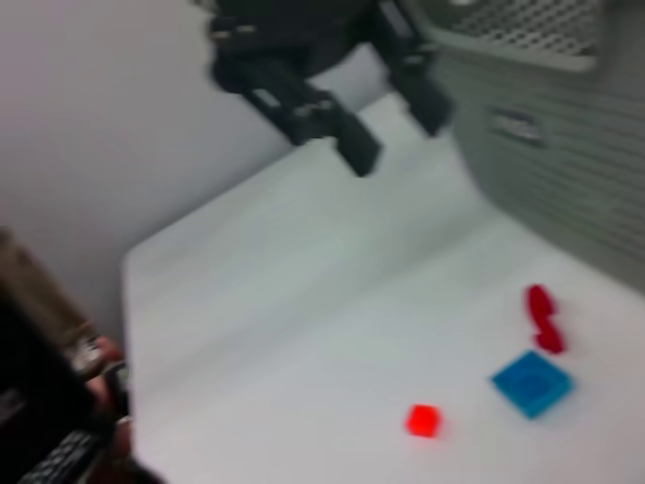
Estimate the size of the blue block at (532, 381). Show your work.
Physical size ≈ 3.2 cm
Opposite edges: (513, 362), (553, 402)
Apparent size = √((553 − 513)² + (402 − 362)²) = 57 px
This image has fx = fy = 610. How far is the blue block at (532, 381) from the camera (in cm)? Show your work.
Distance from the camera = focal length × physical size ÷ apparent size = 610 × 3.2 ÷ 57 = 34.2 cm
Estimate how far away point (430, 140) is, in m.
0.647
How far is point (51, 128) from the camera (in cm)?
72.0
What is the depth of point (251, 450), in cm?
41.3
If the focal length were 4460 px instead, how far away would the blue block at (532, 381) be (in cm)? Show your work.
Distance from the camera = focal length × physical size ÷ apparent size = 4460 × 3.2 ÷ 57 = 250.4 cm
